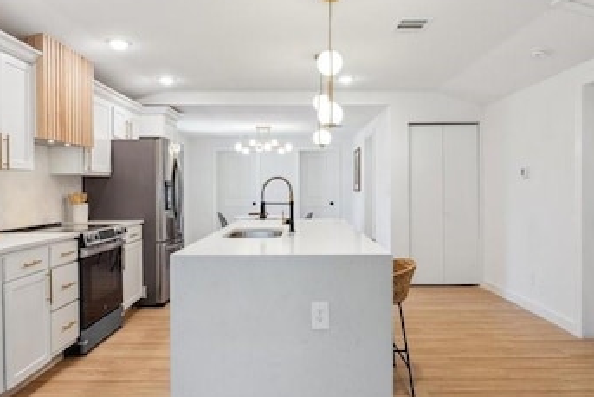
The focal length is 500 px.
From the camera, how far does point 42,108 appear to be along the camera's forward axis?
3.79 meters

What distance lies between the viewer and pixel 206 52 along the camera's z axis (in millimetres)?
4436

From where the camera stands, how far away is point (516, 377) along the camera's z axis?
3.31 m

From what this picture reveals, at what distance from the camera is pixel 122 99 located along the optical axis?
18.0 ft

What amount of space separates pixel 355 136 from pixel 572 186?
19.4 feet

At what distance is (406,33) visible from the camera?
12.9 feet

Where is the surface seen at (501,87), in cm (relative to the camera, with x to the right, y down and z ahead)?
(218, -118, 539)

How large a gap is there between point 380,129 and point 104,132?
3.79 meters

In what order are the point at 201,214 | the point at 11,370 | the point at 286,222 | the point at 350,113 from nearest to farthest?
the point at 11,370 < the point at 286,222 < the point at 350,113 < the point at 201,214

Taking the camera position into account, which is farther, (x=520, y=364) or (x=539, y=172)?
(x=539, y=172)

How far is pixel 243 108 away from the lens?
253 inches

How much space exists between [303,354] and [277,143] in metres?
8.00

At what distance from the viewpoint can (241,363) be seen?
2.41 meters

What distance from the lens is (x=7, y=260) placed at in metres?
2.85

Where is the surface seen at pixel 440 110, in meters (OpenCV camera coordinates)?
(1.78, -1.09, 6.25)

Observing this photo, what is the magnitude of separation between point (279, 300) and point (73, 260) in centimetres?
203

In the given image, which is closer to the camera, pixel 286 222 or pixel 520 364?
pixel 520 364

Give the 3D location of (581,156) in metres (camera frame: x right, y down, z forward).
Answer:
(2.39, -0.35, 4.22)

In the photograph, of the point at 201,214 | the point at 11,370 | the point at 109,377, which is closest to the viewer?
the point at 11,370

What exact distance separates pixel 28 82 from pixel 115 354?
7.00 feet

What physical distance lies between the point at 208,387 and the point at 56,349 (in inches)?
61.8

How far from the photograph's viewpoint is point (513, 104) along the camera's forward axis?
5.53 m
